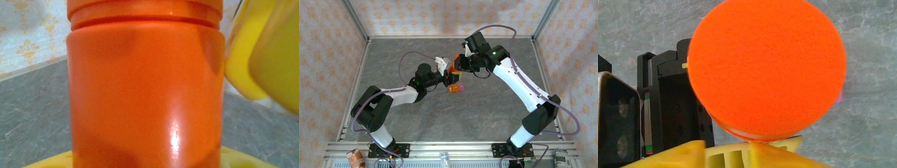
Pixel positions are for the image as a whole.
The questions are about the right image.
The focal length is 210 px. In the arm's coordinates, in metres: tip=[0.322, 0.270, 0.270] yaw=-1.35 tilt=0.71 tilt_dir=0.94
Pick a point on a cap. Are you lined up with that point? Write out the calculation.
Cap: pixel (765, 63)
Where the gripper would land if lowered straight down: (812, 104)
Gap right in the picture ≈ 0.026 m, ignoring height (the point only appears left of the landing spot because of the viewpoint)
Gap up in the picture ≈ 0.035 m
Picture right, in the arm's axes = (cos(yaw), sin(yaw)) = (cos(-1.35), sin(-1.35)) = (0.219, -0.976)
Picture up, in the arm's axes = (-sin(yaw), cos(yaw)) = (0.976, 0.219)
Move = gap right · picture right + gap up · picture up = 0.026 · (0.219, -0.976) + 0.035 · (0.976, 0.219) = (0.040, -0.018) m
Target = tip + move = (0.322, 0.270) + (0.040, -0.018) = (0.362, 0.252) m
Distance to move = √(0.040² + (-0.018)²) = 0.044 m
Lined up (within 0.02 m)? 0.044 ≥ 0.02, so no
